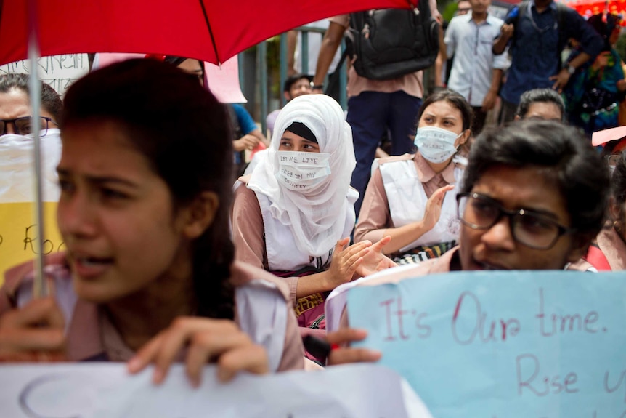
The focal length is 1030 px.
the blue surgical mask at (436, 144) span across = 0.14 meters
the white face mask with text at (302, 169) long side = 0.16 meters
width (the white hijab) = 0.30 meters
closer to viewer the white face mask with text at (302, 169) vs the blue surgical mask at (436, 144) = the white face mask with text
